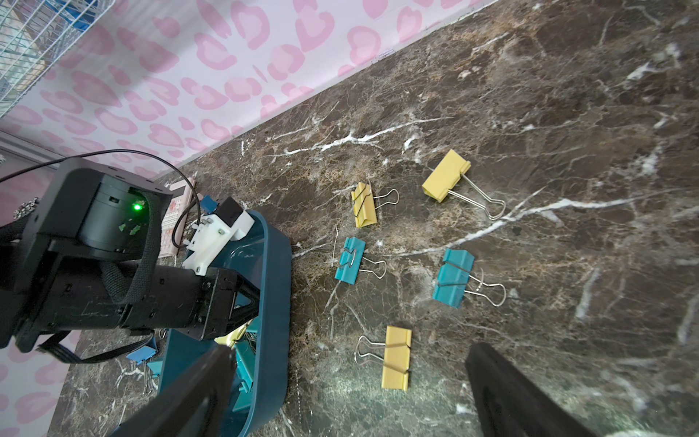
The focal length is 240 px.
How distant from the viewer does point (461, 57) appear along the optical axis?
0.331 m

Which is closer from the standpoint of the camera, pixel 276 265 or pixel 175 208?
pixel 276 265

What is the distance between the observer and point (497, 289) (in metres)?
0.231

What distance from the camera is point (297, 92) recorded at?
49.3cm

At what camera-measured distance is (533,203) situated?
23.9 cm

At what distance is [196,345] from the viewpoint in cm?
34.3

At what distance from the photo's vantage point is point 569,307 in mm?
204

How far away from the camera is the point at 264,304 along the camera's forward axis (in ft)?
0.876

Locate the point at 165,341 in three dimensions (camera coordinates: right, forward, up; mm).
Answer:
(-316, 425, -199)

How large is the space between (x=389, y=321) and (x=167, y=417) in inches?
9.06

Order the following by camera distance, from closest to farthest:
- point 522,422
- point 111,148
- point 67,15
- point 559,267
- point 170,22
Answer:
point 522,422
point 559,267
point 67,15
point 170,22
point 111,148

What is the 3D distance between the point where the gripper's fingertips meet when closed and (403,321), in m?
0.181

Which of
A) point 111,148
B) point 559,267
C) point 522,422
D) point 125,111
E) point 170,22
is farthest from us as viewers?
point 111,148

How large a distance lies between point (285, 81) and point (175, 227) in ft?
1.158

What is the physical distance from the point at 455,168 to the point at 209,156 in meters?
0.529

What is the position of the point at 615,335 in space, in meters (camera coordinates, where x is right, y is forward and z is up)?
(0.206, 0.187, -0.083)

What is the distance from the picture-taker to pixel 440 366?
0.232 m

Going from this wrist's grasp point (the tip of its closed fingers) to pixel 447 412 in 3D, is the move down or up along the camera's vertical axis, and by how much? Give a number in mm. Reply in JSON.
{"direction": "down", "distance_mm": 110}

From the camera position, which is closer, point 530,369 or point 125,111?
point 530,369

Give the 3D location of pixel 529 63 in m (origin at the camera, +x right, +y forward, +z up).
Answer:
(0.213, 0.285, 0.169)

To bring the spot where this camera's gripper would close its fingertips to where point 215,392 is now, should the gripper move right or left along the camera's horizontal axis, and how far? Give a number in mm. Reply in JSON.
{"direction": "left", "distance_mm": 46}

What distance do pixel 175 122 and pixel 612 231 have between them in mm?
731

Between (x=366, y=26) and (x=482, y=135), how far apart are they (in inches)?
10.41

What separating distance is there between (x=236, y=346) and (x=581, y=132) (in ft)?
1.457

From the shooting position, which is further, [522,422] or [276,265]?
[276,265]

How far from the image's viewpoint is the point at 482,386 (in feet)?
0.281

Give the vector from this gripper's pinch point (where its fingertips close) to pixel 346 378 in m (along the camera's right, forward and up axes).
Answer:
(-0.001, 0.172, -0.111)
